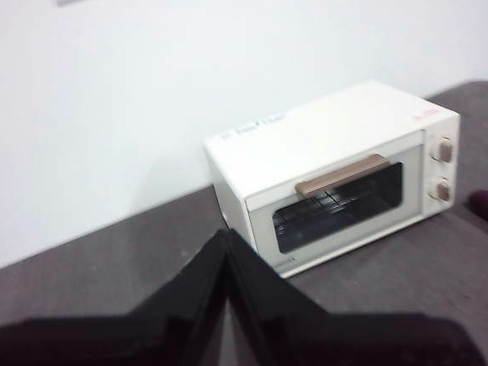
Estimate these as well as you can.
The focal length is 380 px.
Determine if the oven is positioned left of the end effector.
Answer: nope
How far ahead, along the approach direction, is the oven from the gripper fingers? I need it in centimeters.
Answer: ~37.6cm
